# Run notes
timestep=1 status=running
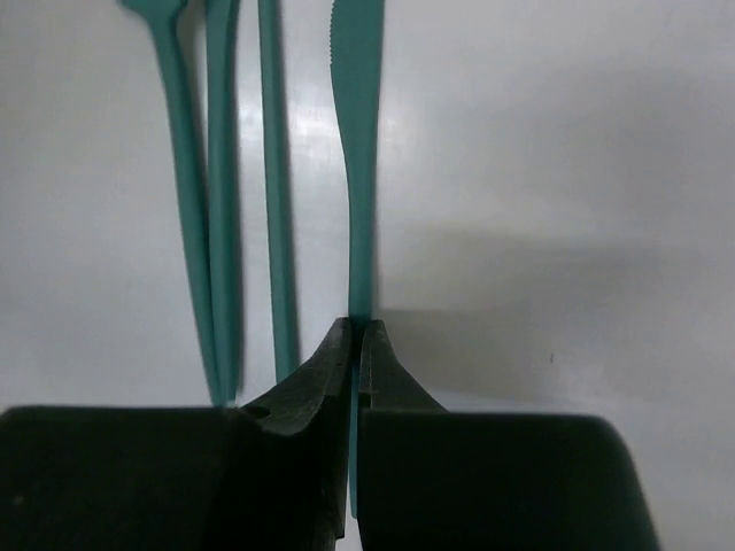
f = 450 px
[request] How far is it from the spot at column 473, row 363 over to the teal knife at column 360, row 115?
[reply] 8.7 cm
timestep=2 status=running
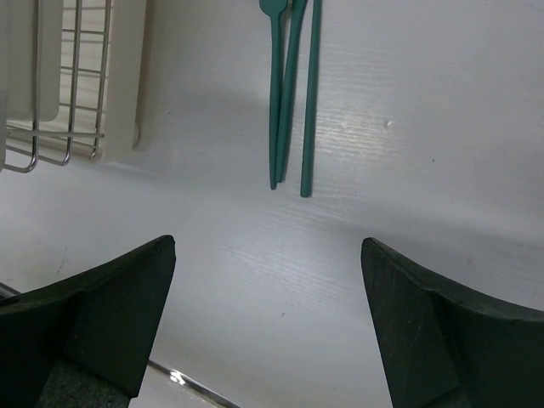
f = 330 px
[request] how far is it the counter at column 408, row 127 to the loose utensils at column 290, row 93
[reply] 9.1 cm
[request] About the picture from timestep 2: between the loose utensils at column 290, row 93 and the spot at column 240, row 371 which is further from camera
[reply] The spot at column 240, row 371
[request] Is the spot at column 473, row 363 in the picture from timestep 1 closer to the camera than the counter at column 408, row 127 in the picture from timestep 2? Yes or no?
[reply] Yes
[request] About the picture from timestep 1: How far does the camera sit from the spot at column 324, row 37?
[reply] 13.1 cm
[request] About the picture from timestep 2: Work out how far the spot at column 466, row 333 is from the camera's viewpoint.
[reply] 6.5 cm
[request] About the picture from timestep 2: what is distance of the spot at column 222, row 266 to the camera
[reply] 30.4 cm
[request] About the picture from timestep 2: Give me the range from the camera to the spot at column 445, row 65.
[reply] 21.4 cm
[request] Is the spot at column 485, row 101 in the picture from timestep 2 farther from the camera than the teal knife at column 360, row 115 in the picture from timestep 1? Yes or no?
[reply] Yes
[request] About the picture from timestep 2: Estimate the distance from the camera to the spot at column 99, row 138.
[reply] 27.6 cm
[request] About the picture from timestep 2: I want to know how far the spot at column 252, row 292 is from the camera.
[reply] 29.5 cm
